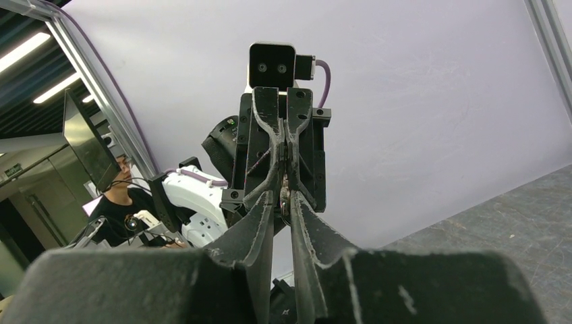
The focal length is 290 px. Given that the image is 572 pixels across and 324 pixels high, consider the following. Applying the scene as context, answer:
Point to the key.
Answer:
(286, 194)

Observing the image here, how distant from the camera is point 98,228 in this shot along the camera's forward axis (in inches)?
27.85

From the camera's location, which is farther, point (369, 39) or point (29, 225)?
point (29, 225)

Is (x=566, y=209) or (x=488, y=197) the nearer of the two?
(x=566, y=209)

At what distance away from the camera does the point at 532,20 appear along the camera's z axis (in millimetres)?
659

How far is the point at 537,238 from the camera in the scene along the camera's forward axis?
510mm

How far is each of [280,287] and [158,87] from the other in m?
0.59

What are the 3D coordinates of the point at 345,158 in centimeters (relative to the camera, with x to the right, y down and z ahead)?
(15.8, -1.3, 76.5)

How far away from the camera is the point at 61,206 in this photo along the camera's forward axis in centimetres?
470.5

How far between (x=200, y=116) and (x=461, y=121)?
66.7 cm

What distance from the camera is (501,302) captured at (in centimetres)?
3.0

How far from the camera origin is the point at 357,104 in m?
0.73

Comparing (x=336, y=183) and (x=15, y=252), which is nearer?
(x=336, y=183)

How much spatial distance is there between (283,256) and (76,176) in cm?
495.8

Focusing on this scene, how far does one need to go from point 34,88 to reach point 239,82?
4.00 m

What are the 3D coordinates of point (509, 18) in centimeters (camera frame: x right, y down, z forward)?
(51.7, -33.2, 66.3)

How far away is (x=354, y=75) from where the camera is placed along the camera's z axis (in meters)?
0.72

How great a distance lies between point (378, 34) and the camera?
0.70 m
